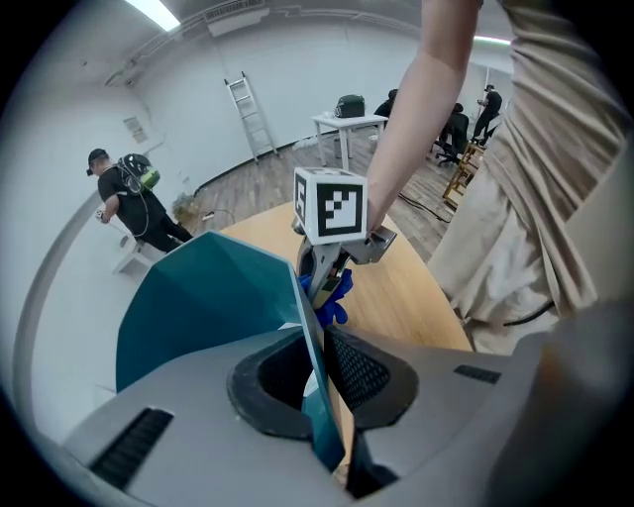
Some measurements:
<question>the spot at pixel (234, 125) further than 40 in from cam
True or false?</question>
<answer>True</answer>
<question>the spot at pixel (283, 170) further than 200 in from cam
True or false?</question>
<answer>False</answer>
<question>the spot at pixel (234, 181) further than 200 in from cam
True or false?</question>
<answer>False</answer>
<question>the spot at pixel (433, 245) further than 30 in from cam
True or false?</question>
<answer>True</answer>
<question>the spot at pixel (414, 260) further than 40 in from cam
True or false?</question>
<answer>False</answer>
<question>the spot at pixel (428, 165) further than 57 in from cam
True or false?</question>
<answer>True</answer>
